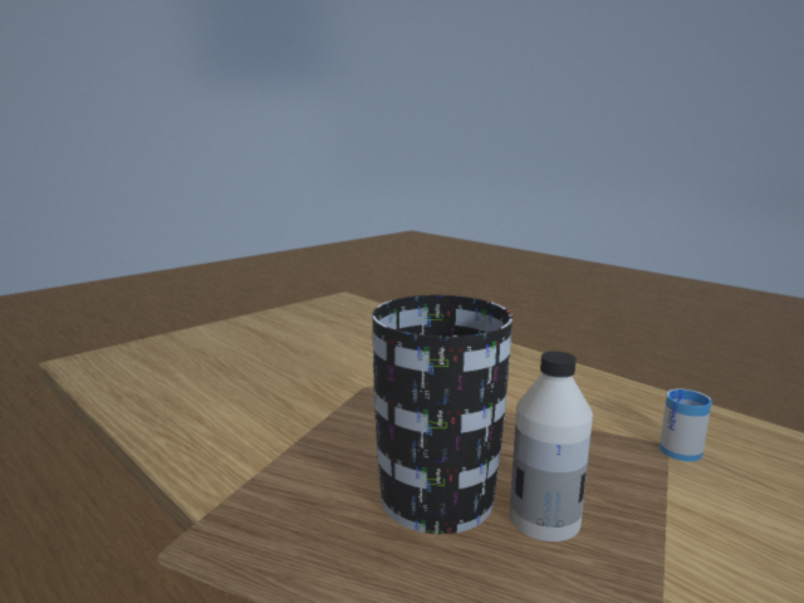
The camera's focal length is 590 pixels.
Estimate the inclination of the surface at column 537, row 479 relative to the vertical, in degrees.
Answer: 0
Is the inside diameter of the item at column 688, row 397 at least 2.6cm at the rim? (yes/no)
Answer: Yes
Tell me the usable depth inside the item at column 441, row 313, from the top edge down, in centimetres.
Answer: 19.1
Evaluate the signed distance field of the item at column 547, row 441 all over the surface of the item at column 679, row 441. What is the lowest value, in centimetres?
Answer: 16.9
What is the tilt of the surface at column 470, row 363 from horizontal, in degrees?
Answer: 90
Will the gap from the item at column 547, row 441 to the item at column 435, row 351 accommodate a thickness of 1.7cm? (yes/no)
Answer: No
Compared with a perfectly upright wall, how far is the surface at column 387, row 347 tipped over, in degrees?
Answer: 0
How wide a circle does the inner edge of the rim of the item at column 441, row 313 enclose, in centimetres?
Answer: 12.4
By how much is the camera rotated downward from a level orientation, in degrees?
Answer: 16
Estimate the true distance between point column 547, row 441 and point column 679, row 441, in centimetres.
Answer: 24.4
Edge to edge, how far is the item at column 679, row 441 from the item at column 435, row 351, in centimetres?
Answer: 22.0
